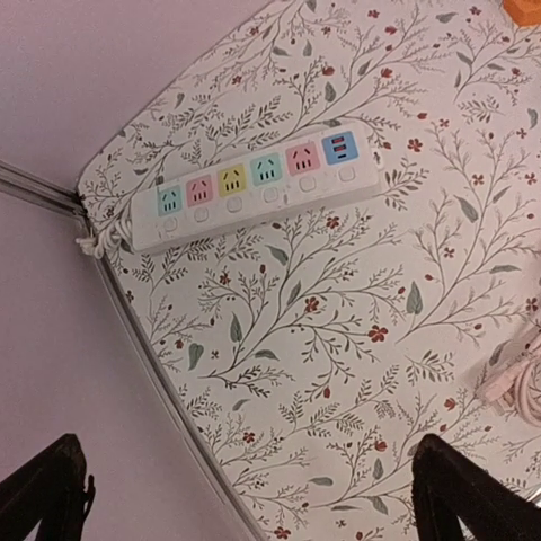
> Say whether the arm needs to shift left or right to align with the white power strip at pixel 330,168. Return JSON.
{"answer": "right"}
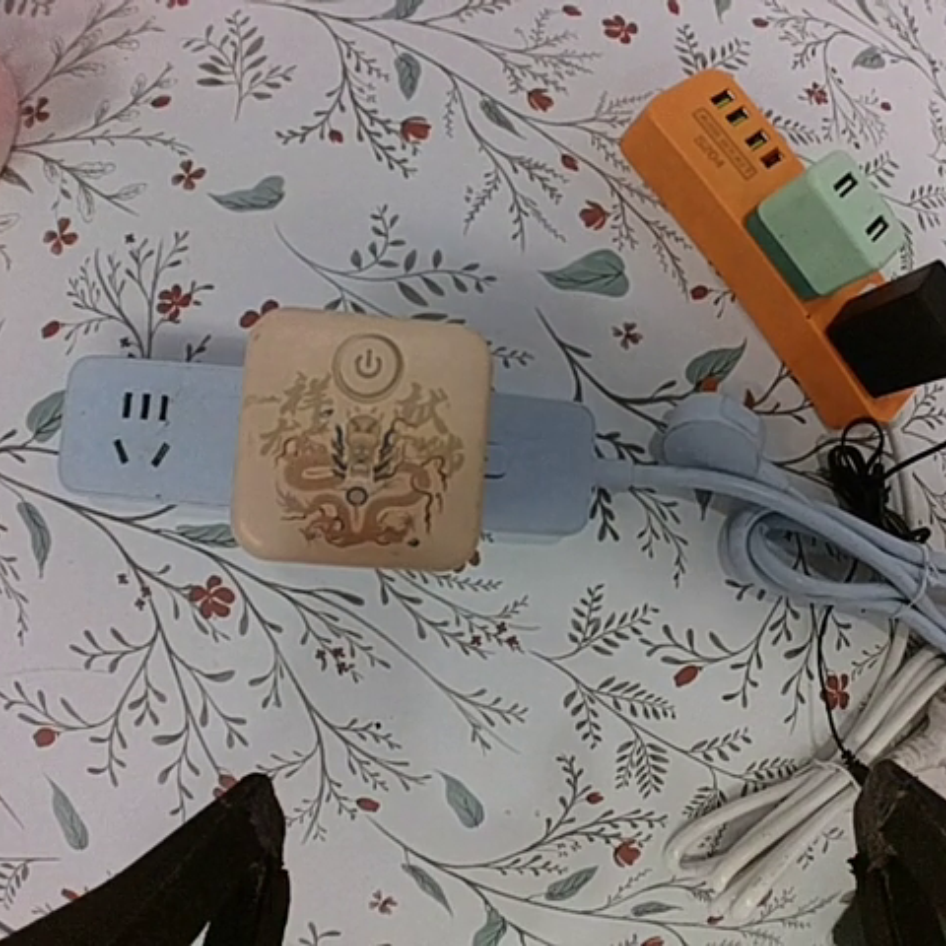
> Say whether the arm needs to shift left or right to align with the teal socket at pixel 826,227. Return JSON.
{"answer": "right"}
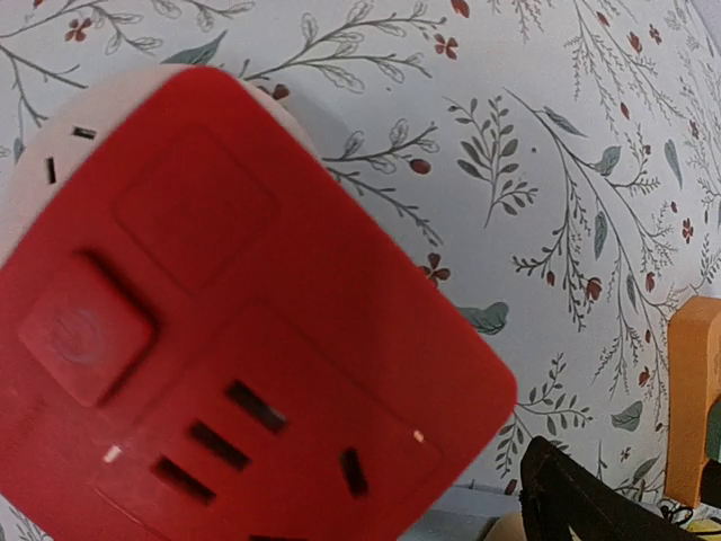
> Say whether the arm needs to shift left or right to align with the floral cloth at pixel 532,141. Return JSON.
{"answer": "right"}
